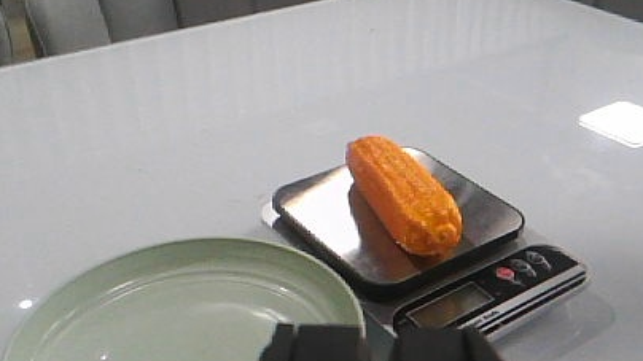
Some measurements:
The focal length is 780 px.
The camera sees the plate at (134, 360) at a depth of 18.0 inches.
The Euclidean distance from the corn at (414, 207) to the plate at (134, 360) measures 7.4 inches.
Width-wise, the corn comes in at 1.7 inches.
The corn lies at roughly 18.9 inches from the camera.
